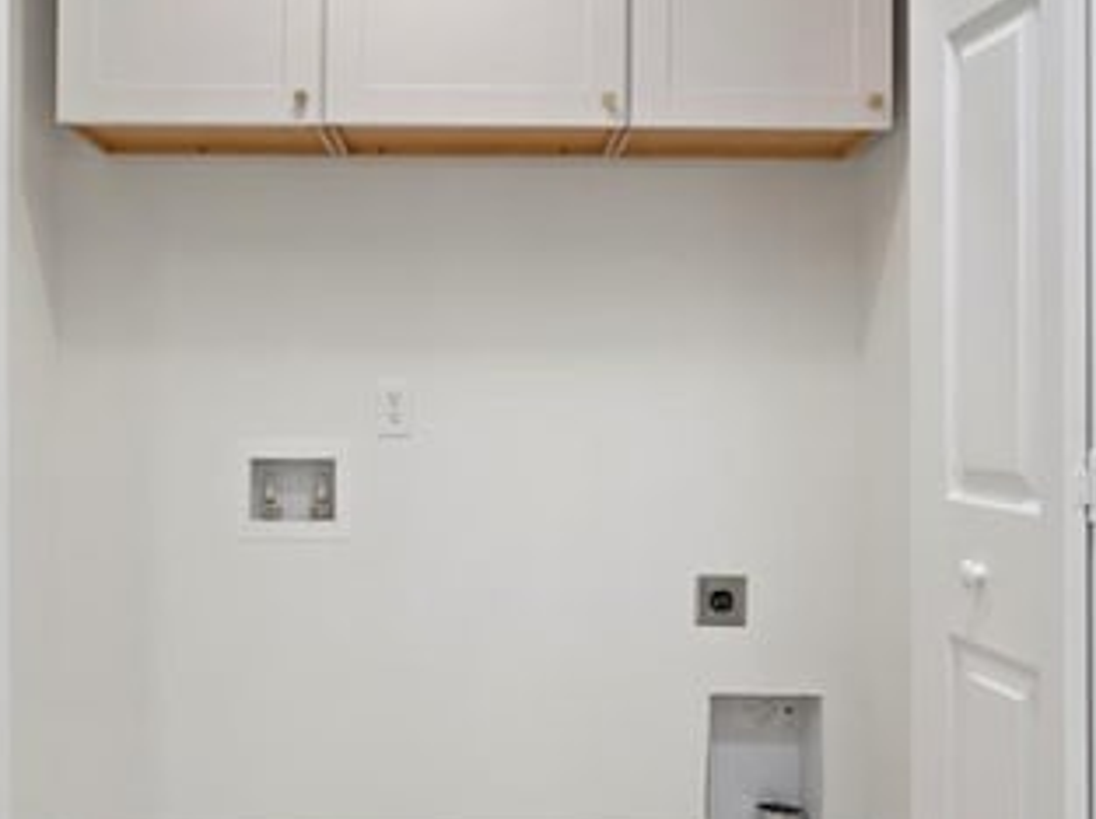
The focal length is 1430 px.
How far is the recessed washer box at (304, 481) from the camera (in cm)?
331.2
